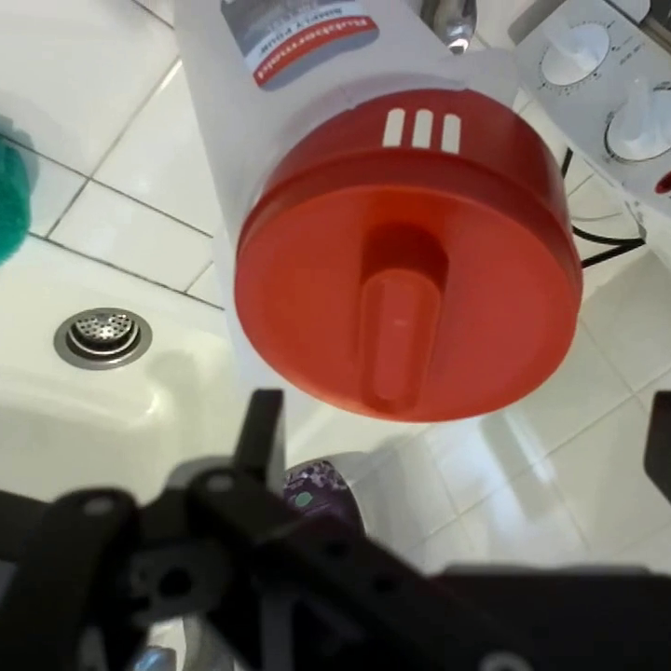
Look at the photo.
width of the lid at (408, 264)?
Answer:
around 112 mm
